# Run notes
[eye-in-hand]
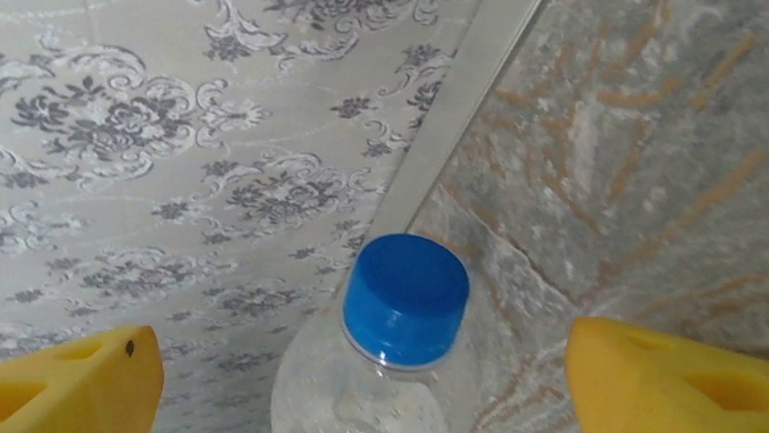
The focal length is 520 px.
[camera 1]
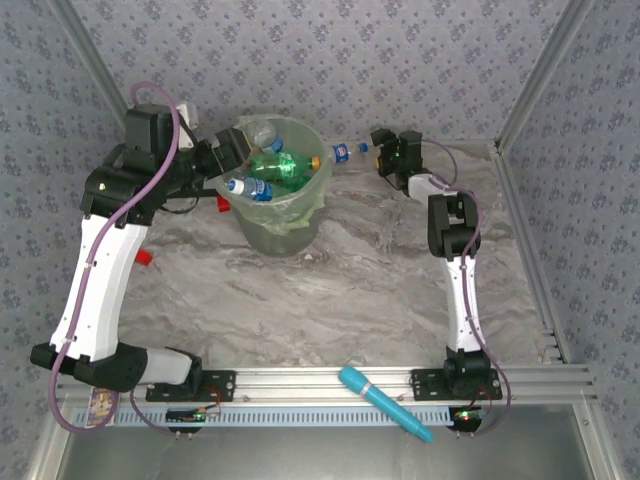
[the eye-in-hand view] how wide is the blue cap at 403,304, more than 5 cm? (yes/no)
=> No.
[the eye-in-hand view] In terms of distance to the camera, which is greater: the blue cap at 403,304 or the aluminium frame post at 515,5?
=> The aluminium frame post.
